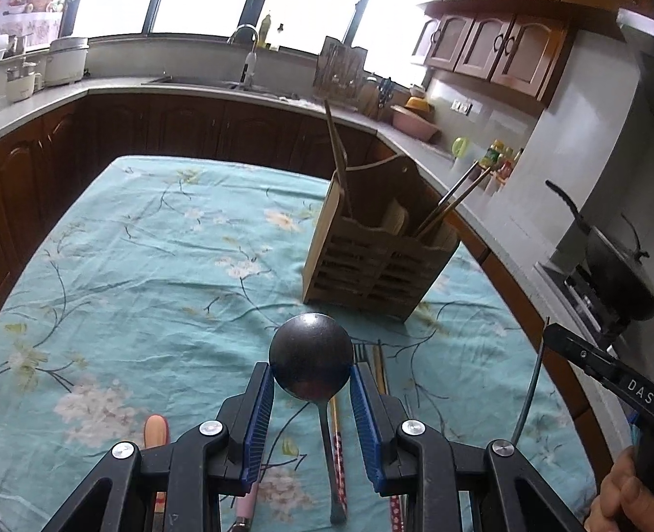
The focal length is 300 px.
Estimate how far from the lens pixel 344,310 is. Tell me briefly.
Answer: Depth: 40.2 cm.
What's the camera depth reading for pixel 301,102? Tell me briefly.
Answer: Pixel 301,102 sits about 144.6 cm away.
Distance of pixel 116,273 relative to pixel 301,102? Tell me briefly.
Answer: Somewhere around 143.2 cm.
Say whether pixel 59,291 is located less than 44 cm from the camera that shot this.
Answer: yes
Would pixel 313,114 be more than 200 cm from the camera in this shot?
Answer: no
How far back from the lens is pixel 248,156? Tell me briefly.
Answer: Pixel 248,156 sits about 144.1 cm away.
